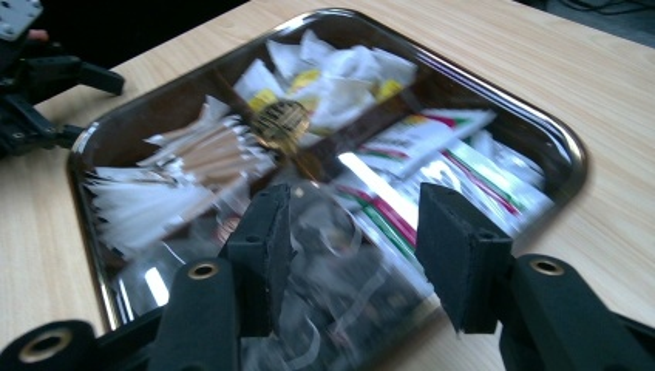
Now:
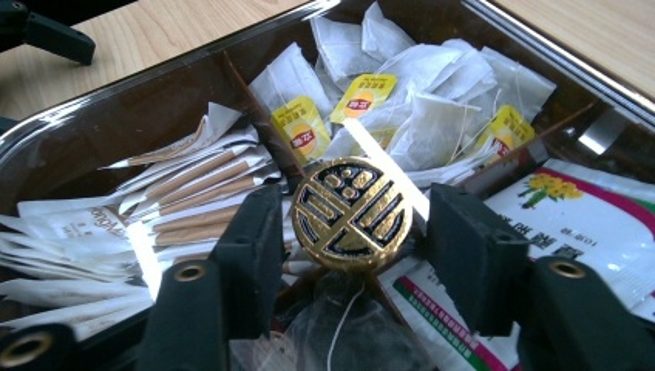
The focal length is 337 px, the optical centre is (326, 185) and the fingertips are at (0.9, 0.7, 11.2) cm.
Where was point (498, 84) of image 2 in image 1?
[383, 67]
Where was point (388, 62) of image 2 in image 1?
[319, 64]
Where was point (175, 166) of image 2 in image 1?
[189, 136]
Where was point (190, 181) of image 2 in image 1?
[200, 143]
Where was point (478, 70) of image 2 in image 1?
[367, 61]
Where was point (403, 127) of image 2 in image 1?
[324, 97]
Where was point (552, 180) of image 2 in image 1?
[417, 117]
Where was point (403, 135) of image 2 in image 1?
[324, 101]
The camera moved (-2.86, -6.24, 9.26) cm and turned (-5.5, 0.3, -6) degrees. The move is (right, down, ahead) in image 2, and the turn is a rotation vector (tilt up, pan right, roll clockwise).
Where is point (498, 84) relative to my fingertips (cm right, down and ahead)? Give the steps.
Match in image 1: (383, 67)
Lens distortion: small
Without the rotation = (383, 67) rotated by (5.5, -0.3, 6) degrees = (398, 36)
Disparity in x = 398 - 498 = -100 px
Pixels from centre = 398 - 326 = 72 px
Depth = (focal length * move right - pixels from centre * move ahead) / disparity = (337 * (-2.86) - 72 * 9.26) / (-100) = (-963.82 - 666.72) / (-100) = -1630.54 / (-100) = 16.3 cm
Right of the camera = (x - centre x) * depth / focal length = (498 - 326) * 16.3 / 337 = 8.3 cm
Down from the camera = (y - centre y) * depth / focal length = (84 - 185) * 16.3 / 337 = -4.9 cm
Offset = (right, down, depth) - fingertips = (8.3, -4.9, 16.3) - (0.9, 0.7, 11.2) = (7.4, -5.6, 5.1) cm
Would the fingertips close on that exact spot? no
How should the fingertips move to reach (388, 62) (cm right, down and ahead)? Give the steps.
Match in image 1: (319, 64)
Lens distortion: small
Without the rotation = (319, 64) rotated by (5.5, -0.3, 6) degrees = (332, 26)
Disparity in x = 332 - 388 = -56 px
Pixels from centre = 332 - 326 = 6 px
Depth = (focal length * move right - pixels from centre * move ahead) / disparity = (337 * (-2.86) - 6 * 9.26) / (-56) = (-963.82 - 55.56) / (-56) = -1019.38 / (-56) = 18.2 cm
Right of the camera = (x - centre x) * depth / focal length = (388 - 326) * 18.2 / 337 = 3.3 cm
Down from the camera = (y - centre y) * depth / focal length = (62 - 185) * 18.2 / 337 = -6.6 cm
Offset = (right, down, depth) - fingertips = (3.3, -6.6, 18.2) - (0.9, 0.7, 11.2) = (2.4, -7.3, 7.0) cm
Would the fingertips close on that exact spot? no
